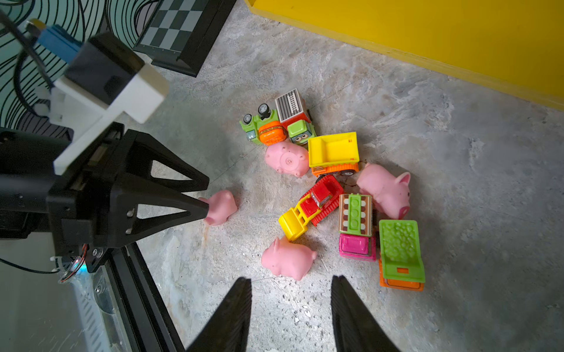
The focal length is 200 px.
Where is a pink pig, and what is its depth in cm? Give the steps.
Position in the image: (288, 258)
Edges: (266, 248), (309, 270)
Span in the image = √((309 - 266)² + (270 - 248)²) = 48 px
Real span ≈ 4.0 cm
Distance = focal length · real span / span in the image = 200 · 4.0 / 48 = 16.7 cm
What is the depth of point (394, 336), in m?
0.15
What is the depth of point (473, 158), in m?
0.15
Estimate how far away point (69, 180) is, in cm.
13.8
